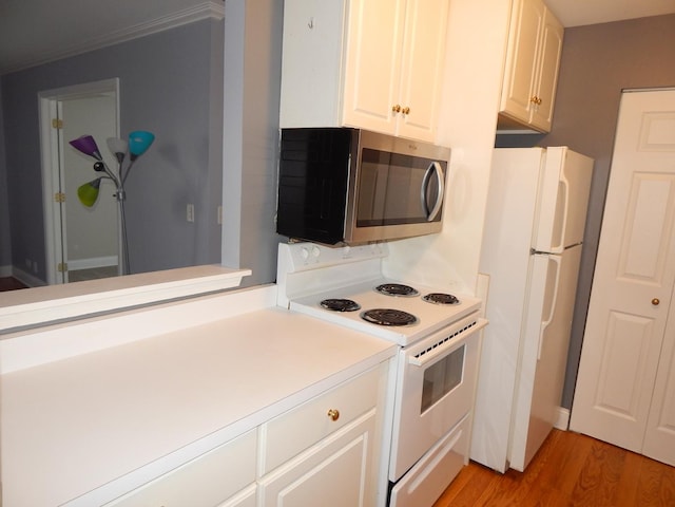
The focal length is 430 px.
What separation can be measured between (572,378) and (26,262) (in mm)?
5553

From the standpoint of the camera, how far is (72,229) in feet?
17.5

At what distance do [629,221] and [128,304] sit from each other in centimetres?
256

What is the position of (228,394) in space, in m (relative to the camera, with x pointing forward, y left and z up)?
(1.07, 0.27, -0.35)

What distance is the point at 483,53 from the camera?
190 cm

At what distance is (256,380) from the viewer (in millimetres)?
1149

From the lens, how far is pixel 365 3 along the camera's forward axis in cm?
146

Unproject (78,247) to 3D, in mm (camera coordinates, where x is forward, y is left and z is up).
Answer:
(5543, 3319, 74)

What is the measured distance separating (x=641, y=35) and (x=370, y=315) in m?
2.15

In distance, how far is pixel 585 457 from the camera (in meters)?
2.42

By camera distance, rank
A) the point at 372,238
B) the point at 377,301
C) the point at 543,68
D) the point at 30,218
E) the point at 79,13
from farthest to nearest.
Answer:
the point at 30,218
the point at 79,13
the point at 543,68
the point at 377,301
the point at 372,238

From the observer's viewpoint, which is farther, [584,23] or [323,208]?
[584,23]

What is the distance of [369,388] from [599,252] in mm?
1865

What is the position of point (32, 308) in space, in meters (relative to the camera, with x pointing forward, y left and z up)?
(1.14, 0.81, -0.15)

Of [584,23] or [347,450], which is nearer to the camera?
[347,450]

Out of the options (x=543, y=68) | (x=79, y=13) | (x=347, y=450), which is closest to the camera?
(x=347, y=450)

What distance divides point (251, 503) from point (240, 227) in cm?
92

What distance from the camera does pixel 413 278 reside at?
7.36ft

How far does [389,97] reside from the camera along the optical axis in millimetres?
1651

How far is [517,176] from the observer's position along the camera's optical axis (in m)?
2.04

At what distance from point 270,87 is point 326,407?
1170 mm

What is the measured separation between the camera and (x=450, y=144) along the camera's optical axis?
2.03 metres

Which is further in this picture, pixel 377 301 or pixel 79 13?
pixel 79 13
